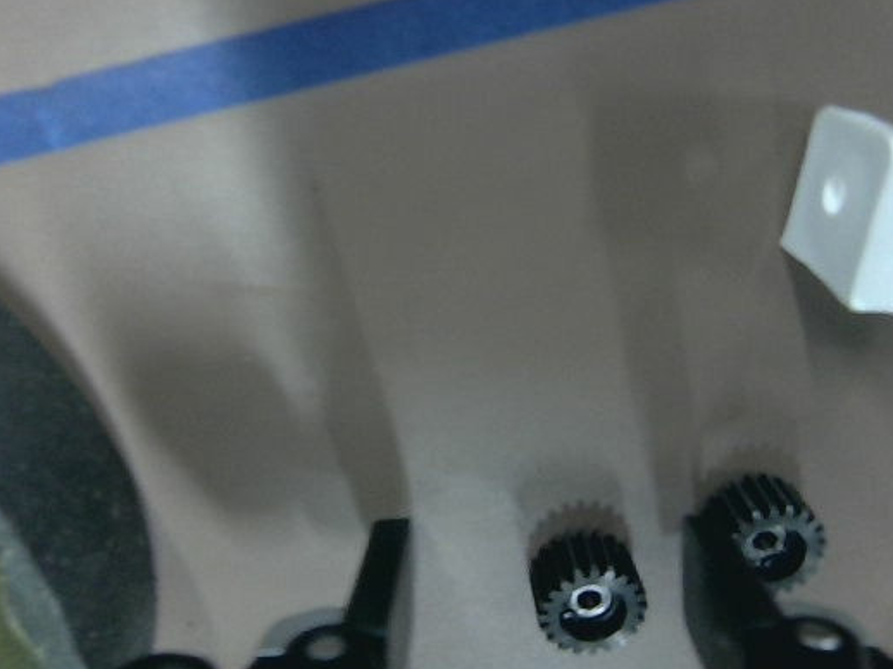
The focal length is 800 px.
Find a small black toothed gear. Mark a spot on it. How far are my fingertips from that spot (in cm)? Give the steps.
Where the fingertips would meet: at (545, 560), depth ≈ 16.0 cm
Small black toothed gear: at (776, 530), depth ≈ 15.2 cm
Ahead = object depth − fingertip depth = 15.2 − 16.0 = -0.8 cm
Right of the fingertips ≈ 4.3 cm
Down from the fingertips ≈ -0.9 cm
Total distance = √(ahead² + right² + down²) = √((-0.8)² + 4.3² + (-0.9)²) = 4.5 cm
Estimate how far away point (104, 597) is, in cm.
12.9
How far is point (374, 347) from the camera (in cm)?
14.0
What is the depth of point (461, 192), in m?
0.13
